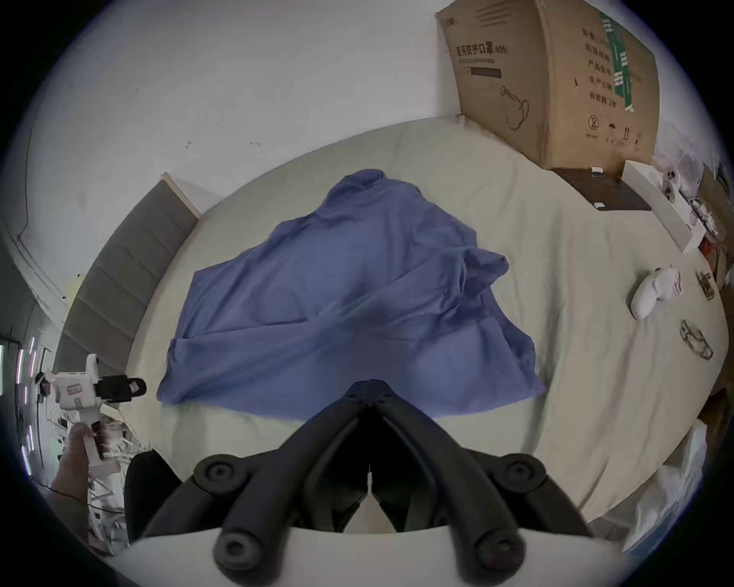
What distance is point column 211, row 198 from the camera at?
97 centimetres
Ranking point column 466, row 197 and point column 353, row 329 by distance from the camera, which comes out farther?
Point column 466, row 197
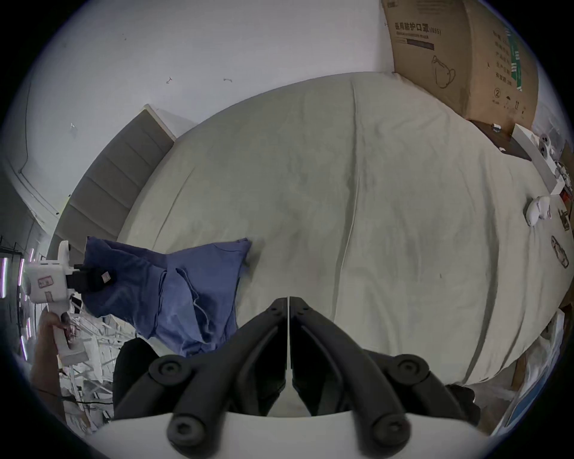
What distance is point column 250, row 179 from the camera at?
35 centimetres
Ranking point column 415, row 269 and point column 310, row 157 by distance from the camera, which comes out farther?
Point column 310, row 157
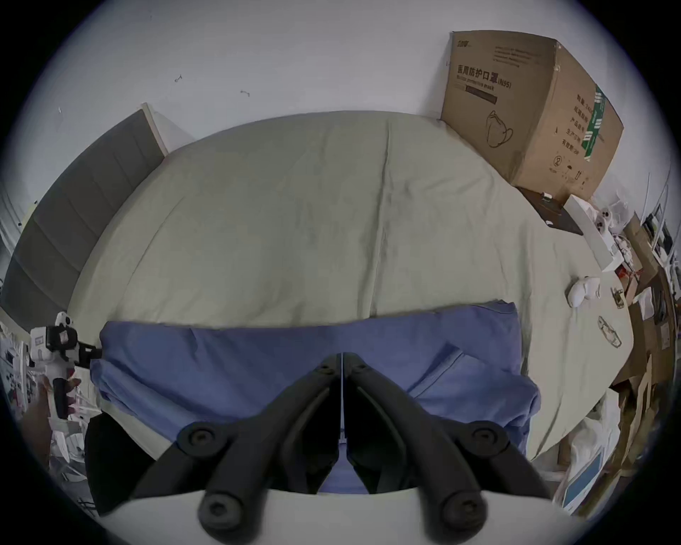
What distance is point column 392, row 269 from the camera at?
26 centimetres
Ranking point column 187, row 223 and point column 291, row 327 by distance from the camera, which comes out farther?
Point column 187, row 223
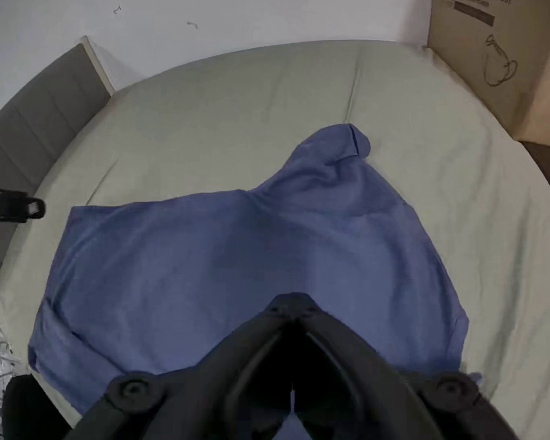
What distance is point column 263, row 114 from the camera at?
42 centimetres
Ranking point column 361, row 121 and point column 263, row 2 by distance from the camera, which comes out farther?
Point column 263, row 2
